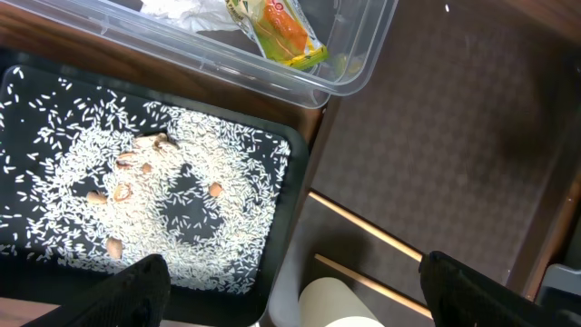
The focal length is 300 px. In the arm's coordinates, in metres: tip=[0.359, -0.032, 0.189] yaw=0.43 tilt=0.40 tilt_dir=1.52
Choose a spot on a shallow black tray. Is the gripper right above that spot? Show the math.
Shallow black tray: pixel (41, 282)
Spot straight below the gripper: (253, 178)
Gap right in the picture ≈ -0.185 m
Gap up in the picture ≈ -0.088 m
Picture right, in the arm's axes = (cos(yaw), sin(yaw)) = (cos(0.43), sin(0.43)) = (0.909, 0.417)
Picture up, in the arm's axes = (-sin(yaw), cos(yaw)) = (-0.417, 0.909)
Move = gap right * picture right + gap up * picture up = -0.185 * (0.909, 0.417) + (-0.088) * (-0.417, 0.909) = (-0.131, -0.157) m
Target = tip + move = (0.359, -0.032) + (-0.131, -0.157) = (0.228, -0.189) m
Length of the move = sqrt((-0.131)^2 + (-0.157)^2) = 0.204 m
Lined up (within 0.02 m)? 0.204 >= 0.02, so no
